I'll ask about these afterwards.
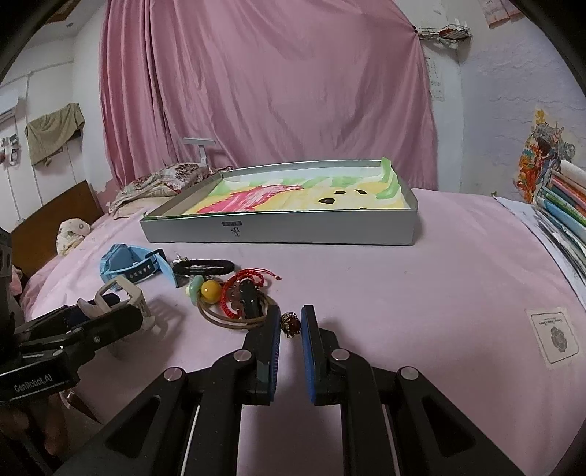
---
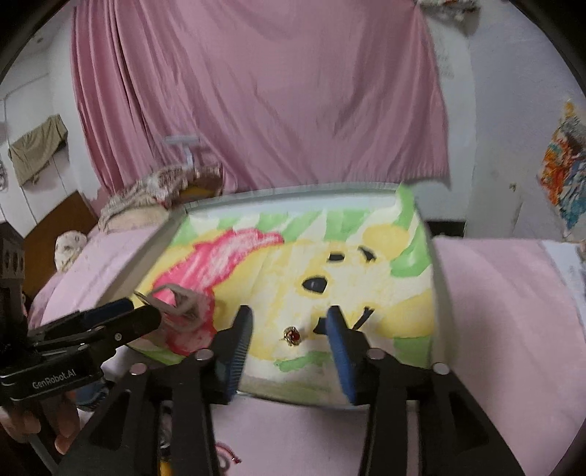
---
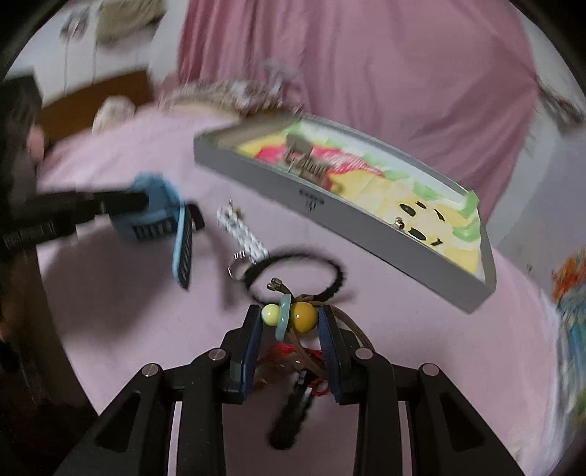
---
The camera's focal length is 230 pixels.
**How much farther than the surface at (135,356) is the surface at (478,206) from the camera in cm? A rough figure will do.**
approximately 14 cm

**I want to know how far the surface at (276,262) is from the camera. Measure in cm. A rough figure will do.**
approximately 16 cm

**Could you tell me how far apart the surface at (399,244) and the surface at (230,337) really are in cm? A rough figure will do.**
approximately 14 cm

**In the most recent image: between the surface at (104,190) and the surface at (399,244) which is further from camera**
the surface at (399,244)

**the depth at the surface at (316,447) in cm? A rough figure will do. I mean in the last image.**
approximately 8 cm

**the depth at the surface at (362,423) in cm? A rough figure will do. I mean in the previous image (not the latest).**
approximately 11 cm

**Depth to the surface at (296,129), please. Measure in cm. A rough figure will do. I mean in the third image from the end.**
approximately 115 cm

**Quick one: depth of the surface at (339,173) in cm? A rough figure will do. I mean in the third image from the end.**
approximately 40 cm

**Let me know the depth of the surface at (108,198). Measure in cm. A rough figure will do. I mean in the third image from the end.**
approximately 183 cm

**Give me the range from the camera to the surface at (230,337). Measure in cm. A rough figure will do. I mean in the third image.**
approximately 9 cm

